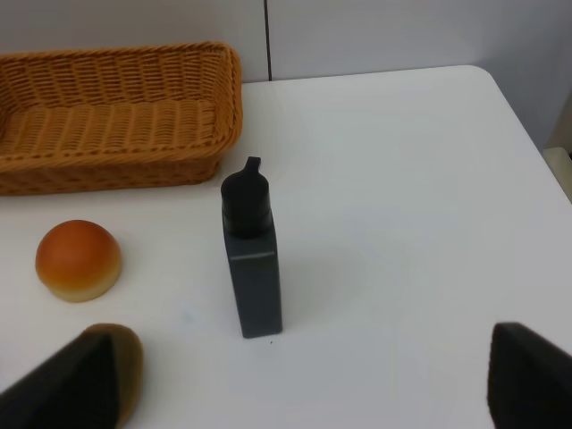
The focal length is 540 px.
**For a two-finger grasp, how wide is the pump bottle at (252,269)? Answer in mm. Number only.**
33

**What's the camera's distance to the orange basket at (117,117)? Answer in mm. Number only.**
638

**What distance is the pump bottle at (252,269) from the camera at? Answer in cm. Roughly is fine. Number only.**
36

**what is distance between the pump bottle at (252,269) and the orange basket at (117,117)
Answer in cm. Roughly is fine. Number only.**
36

